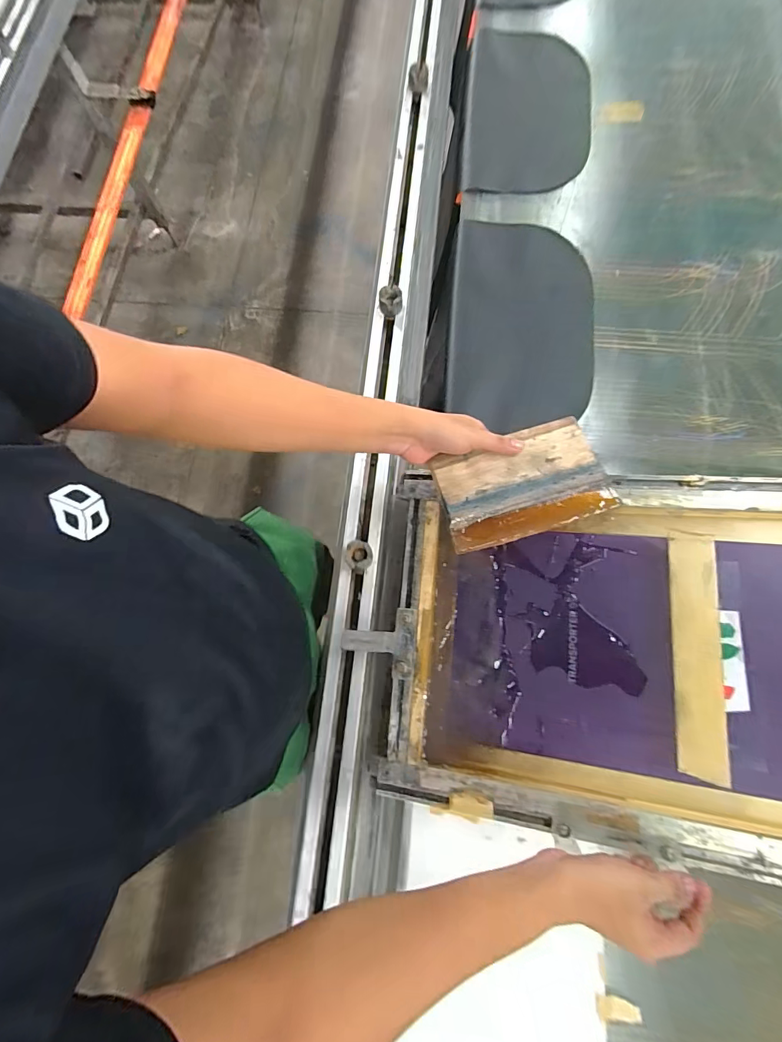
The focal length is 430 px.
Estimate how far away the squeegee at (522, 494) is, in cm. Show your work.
Endpoints: (444, 509), (598, 461)
Actual span: about 17.9 cm
Span in the image = sqrt((598 - 444)^2 + (509 - 461)^2) = 161 px
Depth = focal length * actual span / span in the image = 430 * 17.9 / 161 = 47.8 cm
